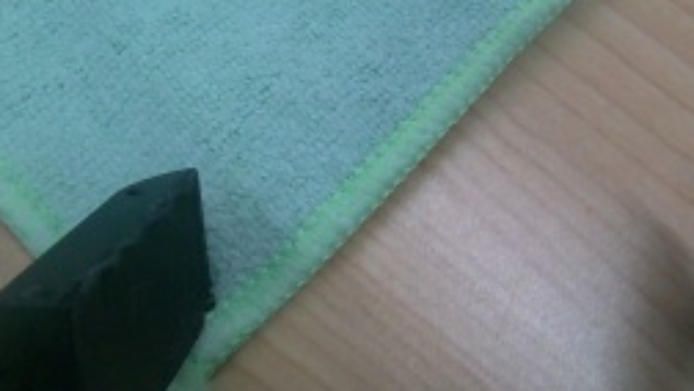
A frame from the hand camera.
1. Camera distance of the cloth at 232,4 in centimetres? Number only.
12.7
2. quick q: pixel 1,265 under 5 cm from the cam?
no
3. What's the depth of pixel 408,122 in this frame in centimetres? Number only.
11.5
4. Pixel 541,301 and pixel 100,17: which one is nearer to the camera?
pixel 541,301
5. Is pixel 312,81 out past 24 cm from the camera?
no
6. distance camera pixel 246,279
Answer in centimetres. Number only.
10.7
